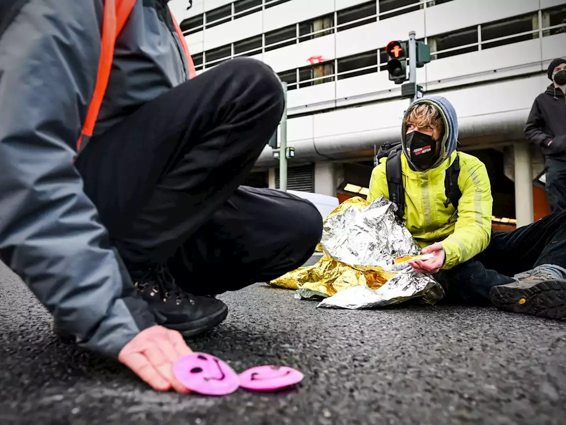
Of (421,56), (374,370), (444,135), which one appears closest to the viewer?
(374,370)

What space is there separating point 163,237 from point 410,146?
4.22 ft

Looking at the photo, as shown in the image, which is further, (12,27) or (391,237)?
(391,237)

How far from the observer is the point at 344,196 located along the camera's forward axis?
40.0 feet

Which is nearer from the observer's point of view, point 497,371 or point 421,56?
point 497,371

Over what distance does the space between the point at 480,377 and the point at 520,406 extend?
138 mm

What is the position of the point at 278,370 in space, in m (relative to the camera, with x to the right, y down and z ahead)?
(-0.01, 0.27, 0.77)

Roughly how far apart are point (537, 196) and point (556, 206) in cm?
711

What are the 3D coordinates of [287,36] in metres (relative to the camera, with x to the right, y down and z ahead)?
(0.13, -4.61, 11.73)

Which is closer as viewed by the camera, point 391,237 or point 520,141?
point 391,237

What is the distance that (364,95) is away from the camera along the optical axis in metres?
9.95

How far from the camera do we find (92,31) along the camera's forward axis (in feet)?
2.45

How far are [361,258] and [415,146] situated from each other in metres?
0.59

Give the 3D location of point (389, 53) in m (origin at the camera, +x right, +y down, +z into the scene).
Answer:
(1.19, -1.76, 4.96)

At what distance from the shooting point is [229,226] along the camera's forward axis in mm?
1155

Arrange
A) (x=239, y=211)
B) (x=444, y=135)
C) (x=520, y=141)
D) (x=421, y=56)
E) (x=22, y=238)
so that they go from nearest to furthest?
(x=22, y=238), (x=239, y=211), (x=444, y=135), (x=421, y=56), (x=520, y=141)

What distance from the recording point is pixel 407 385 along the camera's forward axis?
2.50 ft

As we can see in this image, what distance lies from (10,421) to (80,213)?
294 mm

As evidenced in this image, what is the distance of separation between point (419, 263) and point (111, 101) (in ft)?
3.88

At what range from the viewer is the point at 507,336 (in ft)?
3.85

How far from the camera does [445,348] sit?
103 centimetres

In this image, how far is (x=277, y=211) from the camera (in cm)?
120

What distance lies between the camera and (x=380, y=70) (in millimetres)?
9948
